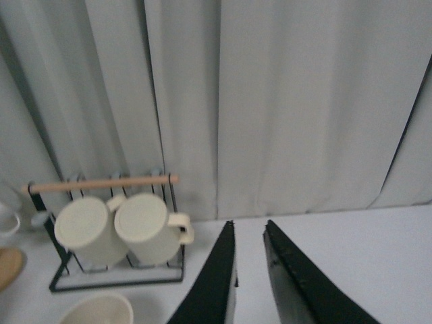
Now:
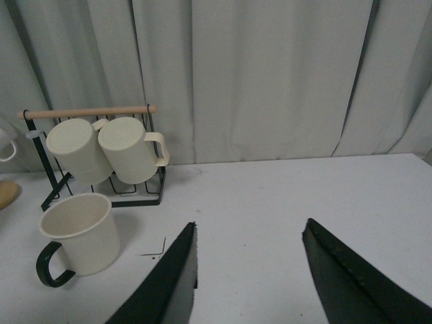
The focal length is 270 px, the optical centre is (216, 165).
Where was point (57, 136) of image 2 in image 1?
[67, 221]
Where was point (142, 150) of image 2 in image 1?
[165, 234]
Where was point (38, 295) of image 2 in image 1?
out of view
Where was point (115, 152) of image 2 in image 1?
[135, 243]
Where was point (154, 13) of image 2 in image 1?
[176, 74]
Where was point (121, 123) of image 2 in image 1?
[141, 204]
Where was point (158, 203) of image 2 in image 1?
[180, 280]
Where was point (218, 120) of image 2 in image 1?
[245, 179]
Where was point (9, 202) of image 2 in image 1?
[12, 279]
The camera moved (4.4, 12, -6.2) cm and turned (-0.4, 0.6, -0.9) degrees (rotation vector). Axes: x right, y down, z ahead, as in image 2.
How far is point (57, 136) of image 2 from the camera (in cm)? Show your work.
In image 1: (67, 221)
Lens distortion: small
Without the rotation = (67, 221) rotated by (0.4, -0.6, 0.9) degrees = (63, 217)
Shift in y = 217 - 136 = 81 px
Pixels from centre = 217 - 165 = 52 px
Depth = (focal length · move down - pixels from centre · move ahead) / shift = (270 · 12 - 52 · (-6.2)) / 81 = (3240 - (-322.4)) / 81 = 3562.4 / 81 = 44.0 cm
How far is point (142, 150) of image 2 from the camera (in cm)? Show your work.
In image 1: (165, 234)
Lens distortion: small
Without the rotation = (165, 234) rotated by (0.4, -0.6, 0.9) degrees = (161, 231)
Shift in y = 231 - 150 = 81 px
Pixels from centre = 231 - 165 = 66 px
Depth = (focal length · move down - pixels from centre · move ahead) / shift = (270 · 12 - 66 · (-6.2)) / 81 = (3240 - (-409.2)) / 81 = 3649.2 / 81 = 45.1 cm
